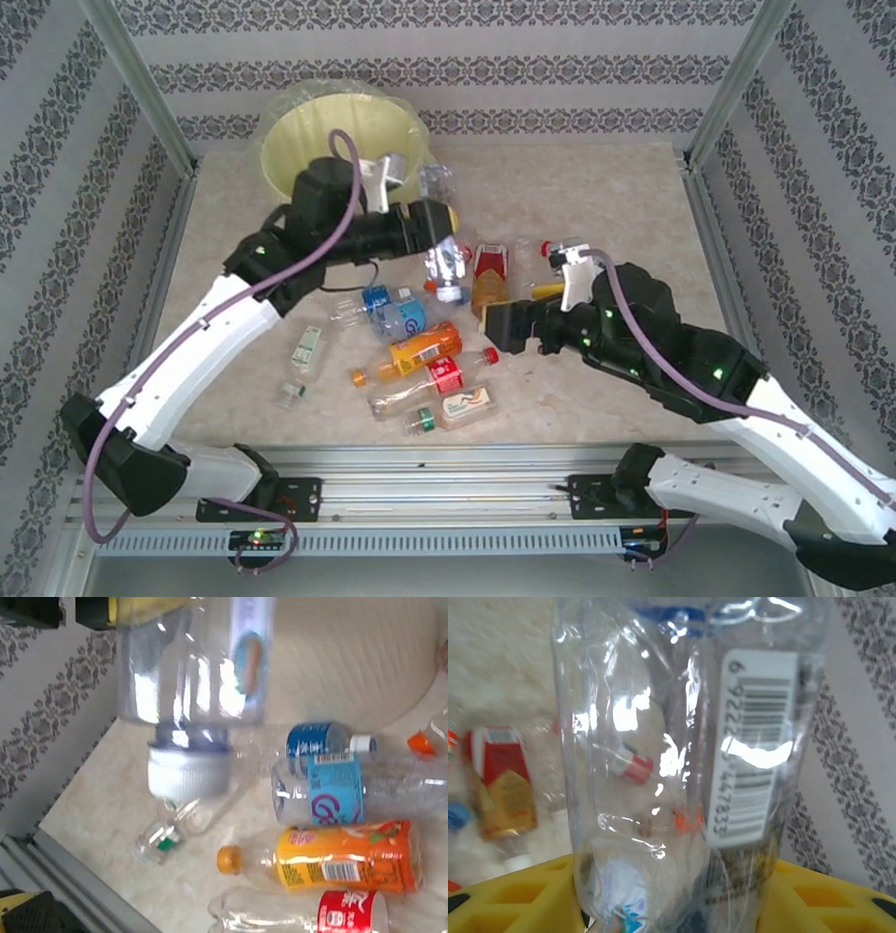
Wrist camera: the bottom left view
In the left-right direction, how far is the orange bottle @ [350, 856] from the fingers? In inches, please. Just the number. Use signs: + is right. +3.0
If the end effector should aim straight at the red bottle @ [350, 927], what in-plane move is needed? In inches, please. Just the number. Use signs: + is right and up. (+2.7, -7.8)
Along the approach axis only, how far from the fingertips to the orange bottle @ [350, 856]? In inches, please. Just the number. 8.8
